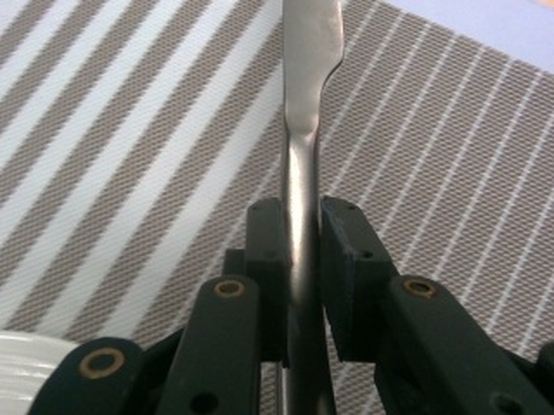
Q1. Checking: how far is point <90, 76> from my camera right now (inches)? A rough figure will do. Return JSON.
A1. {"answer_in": 7}

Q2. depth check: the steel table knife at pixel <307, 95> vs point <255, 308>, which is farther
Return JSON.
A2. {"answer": "steel table knife at pixel <307, 95>"}

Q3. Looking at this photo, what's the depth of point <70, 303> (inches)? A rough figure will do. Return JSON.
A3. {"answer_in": 6}

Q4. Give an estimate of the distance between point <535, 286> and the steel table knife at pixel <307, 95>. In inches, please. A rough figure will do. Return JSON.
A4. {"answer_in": 5}

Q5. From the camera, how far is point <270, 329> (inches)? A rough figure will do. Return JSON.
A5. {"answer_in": 3}

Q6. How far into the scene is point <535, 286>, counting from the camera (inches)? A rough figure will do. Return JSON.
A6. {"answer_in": 6}

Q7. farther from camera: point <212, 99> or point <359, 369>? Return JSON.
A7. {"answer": "point <212, 99>"}

